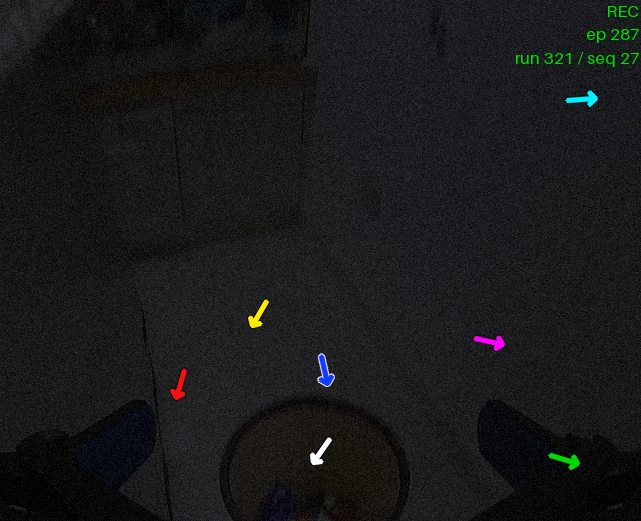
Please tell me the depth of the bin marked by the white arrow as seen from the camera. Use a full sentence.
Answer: Seen from the camera, the bin marked by the white arrow lies at a depth of 0.748 meters.
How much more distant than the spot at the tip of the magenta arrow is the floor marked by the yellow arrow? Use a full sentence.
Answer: The offset in depth of the floor marked by the yellow arrow relative to the spot at the tip of the magenta arrow is 0.431 meters.
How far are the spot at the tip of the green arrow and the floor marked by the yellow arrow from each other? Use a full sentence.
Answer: Taking depth into account, the spot at the tip of the green arrow and the floor marked by the yellow arrow are 1.102 meters apart.
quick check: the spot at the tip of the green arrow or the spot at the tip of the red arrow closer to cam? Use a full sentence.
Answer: Looking at the spot at the tip of the green arrow and the spot at the tip of the red arrow, what sits nearer the lens is the spot at the tip of the green arrow.
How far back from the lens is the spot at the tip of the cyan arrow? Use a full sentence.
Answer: The spot at the tip of the cyan arrow appears at a camera distance of 0.475 meters.
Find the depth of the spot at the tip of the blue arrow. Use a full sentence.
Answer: In camera coordinates, the spot at the tip of the blue arrow has a depth of 1.029 meters.
